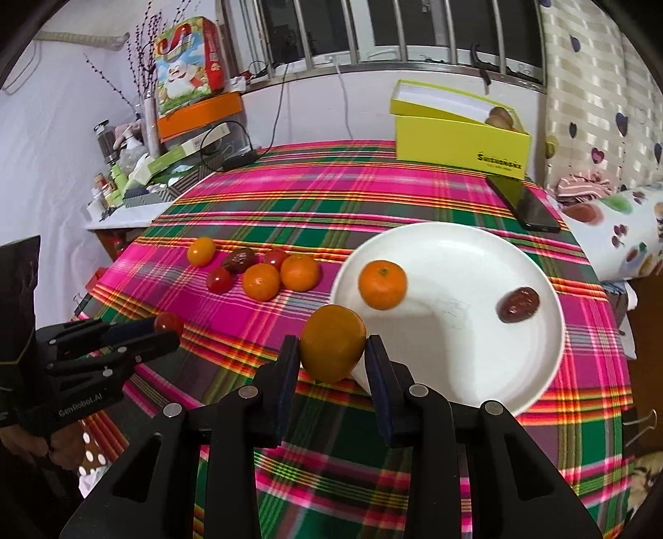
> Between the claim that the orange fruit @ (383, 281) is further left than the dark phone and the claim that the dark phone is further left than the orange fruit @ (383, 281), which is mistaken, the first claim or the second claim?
the second claim
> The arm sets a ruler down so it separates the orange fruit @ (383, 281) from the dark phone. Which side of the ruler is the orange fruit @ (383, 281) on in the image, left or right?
left
